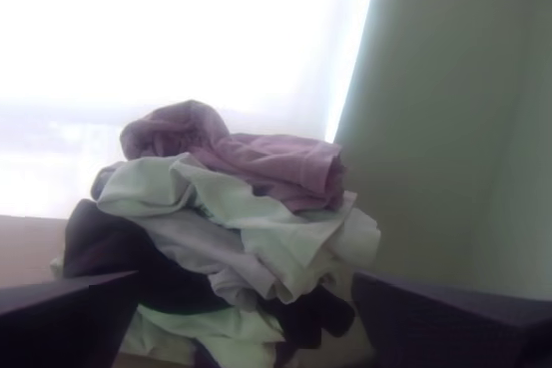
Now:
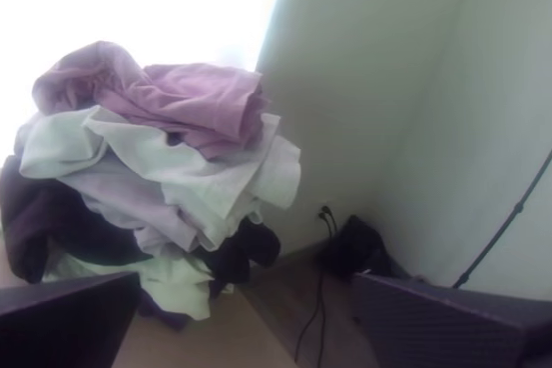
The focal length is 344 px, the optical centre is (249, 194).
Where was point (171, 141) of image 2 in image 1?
[256, 193]
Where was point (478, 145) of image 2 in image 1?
[538, 247]
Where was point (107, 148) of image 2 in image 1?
[191, 195]
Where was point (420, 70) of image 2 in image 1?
[481, 176]
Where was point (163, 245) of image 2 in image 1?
[239, 289]
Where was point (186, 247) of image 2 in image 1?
[263, 293]
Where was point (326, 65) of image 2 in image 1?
[393, 170]
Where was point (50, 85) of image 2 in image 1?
[138, 134]
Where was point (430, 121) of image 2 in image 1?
[491, 228]
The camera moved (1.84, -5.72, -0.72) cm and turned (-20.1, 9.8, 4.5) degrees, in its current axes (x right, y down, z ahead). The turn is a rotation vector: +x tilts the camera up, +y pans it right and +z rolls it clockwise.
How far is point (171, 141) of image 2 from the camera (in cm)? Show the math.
In image 1: (256, 193)
Lens distortion: small
Without the rotation = (256, 193) rotated by (20.1, -9.8, -4.5) degrees = (190, 68)
Disparity in y = 68 − 141 = -73 px
Pixels from centre = 68 − 194 = -126 px
Depth = (focal length × move down − pixels from centre × move ahead) ÷ disparity = (344 × (-5.72) − (-126) × (-0.72)) ÷ (-73) = (-1967.68 − 90.72) ÷ (-73) = -2058.4 ÷ (-73) = 28.2 cm
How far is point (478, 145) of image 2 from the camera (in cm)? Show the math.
In image 1: (538, 247)
Lens distortion: too large to triangulate
Depth ≈ 119.5 cm
